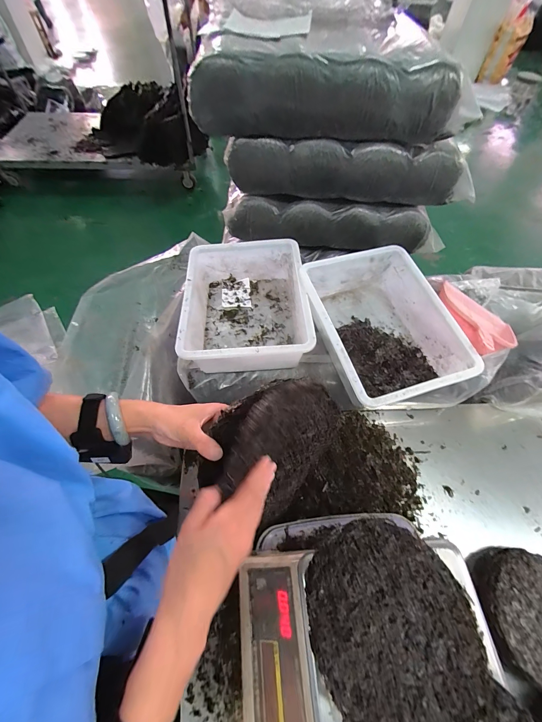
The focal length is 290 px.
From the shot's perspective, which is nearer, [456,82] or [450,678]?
[450,678]

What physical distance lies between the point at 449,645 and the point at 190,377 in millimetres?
605

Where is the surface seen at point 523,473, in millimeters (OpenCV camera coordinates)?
(651, 290, 758)

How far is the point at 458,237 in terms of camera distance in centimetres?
224.2

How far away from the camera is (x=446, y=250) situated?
91.38 inches

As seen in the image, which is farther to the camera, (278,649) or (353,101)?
(353,101)

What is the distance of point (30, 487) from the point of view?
0.772 ft

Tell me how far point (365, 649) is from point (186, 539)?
0.817ft

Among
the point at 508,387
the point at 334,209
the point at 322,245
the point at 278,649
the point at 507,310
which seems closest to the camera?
the point at 278,649

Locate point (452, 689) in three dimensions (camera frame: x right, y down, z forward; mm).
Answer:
(194, 352, 315)

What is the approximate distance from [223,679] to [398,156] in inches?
57.21

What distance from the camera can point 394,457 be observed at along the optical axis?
2.493 feet

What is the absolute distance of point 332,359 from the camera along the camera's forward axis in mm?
687

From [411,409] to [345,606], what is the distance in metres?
0.573

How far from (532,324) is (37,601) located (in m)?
1.280

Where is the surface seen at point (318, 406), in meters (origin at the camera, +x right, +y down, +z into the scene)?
(0.063, 0.062, 0.395)

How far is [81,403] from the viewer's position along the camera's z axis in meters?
0.379

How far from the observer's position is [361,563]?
393mm

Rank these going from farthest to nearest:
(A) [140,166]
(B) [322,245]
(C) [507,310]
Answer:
(A) [140,166], (B) [322,245], (C) [507,310]

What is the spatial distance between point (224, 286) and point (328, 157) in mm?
608

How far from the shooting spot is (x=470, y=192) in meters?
1.053

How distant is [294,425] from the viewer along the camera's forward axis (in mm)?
380

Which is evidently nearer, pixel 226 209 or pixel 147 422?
pixel 147 422
